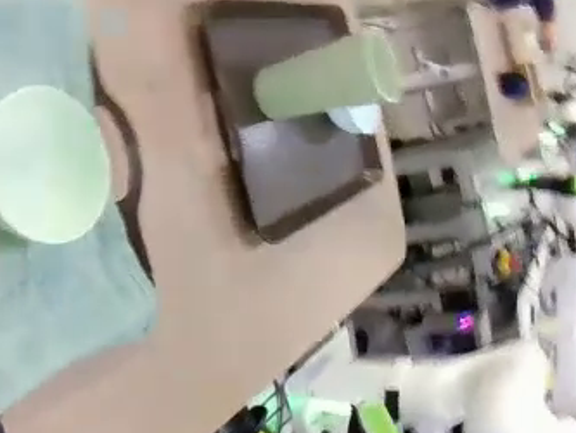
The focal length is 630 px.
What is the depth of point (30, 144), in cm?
42.8
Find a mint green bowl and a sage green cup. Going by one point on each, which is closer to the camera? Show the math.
Mint green bowl: pixel (40, 153), depth ≈ 43.5 cm
Sage green cup: pixel (352, 70), depth ≈ 65.6 cm
Compare the depths: 43.5 < 65.6
Closer to the camera: mint green bowl
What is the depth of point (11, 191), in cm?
40.9
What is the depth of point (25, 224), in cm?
41.4
